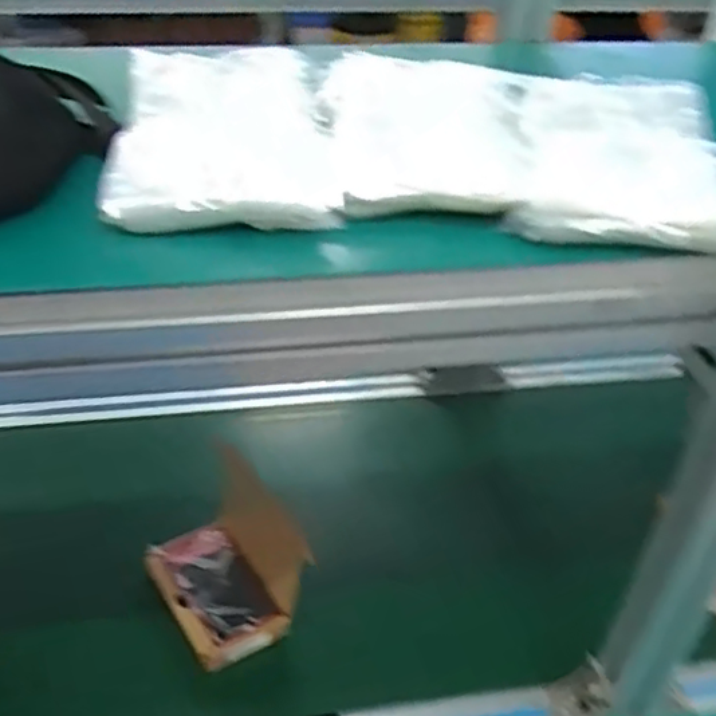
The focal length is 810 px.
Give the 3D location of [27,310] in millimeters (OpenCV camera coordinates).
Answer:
(-158, -23, 382)

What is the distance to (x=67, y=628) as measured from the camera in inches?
28.18

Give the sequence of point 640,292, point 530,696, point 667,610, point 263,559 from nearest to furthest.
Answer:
point 640,292, point 667,610, point 530,696, point 263,559

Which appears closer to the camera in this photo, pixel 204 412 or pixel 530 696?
pixel 530 696

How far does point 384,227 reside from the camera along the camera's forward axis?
450 millimetres

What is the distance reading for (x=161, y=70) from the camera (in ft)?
1.654

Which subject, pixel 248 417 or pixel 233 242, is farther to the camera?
pixel 248 417

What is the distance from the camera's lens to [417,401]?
3.326 ft

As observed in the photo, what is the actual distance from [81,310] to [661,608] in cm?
43.7

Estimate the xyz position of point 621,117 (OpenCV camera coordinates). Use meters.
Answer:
(0.178, -0.163, 0.557)

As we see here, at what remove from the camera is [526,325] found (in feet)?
1.476

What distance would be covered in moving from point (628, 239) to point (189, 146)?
262 millimetres

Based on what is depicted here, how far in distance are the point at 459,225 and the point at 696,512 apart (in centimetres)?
24.3

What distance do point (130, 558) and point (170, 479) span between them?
0.099m

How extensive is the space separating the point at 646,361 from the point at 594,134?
0.558 m

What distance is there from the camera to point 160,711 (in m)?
0.652

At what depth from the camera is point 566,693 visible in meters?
0.680

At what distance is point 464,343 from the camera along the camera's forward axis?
17.85 inches

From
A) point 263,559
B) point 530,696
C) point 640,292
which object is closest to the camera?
point 640,292

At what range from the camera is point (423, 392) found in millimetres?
1020

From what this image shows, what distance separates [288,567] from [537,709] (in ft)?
0.807

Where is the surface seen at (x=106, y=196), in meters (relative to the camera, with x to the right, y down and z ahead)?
(-0.133, -0.085, 0.425)

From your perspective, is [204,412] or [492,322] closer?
[492,322]
